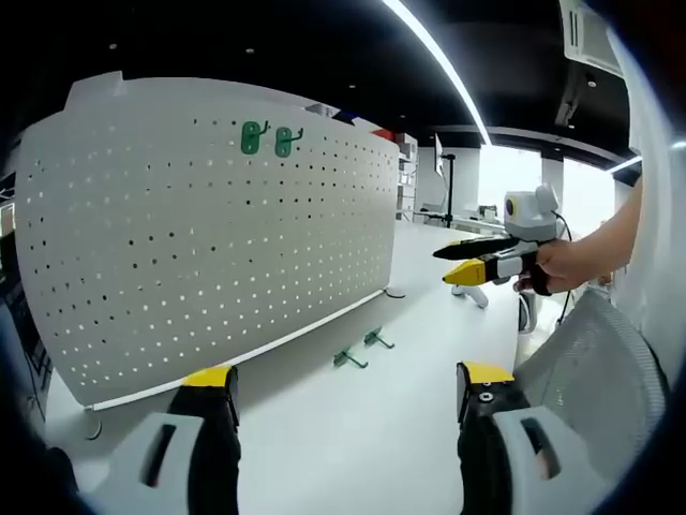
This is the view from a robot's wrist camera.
Operator: Tell me how far into the scene the white table at column 407, row 429 sits, measured from the camera. [cm]
Robot: approx. 20.4 cm
Operator: Does the white pegboard at column 214, row 247 or pixel column 508, row 181 sit farther from the camera?
Robot: pixel column 508, row 181
Operator: From where this photo was taken, how far away is pixel column 255, row 352? [cm]
Robot: approx. 32.8 cm
Operator: Give me the range from the camera to pixel column 177, row 362. [cm]
Robot: approx. 22.0 cm
Operator: Estimate the distance that separates the white pegboard at column 214, row 247 and the white table at column 407, row 429. [cm]
Robot: approx. 31.7 cm
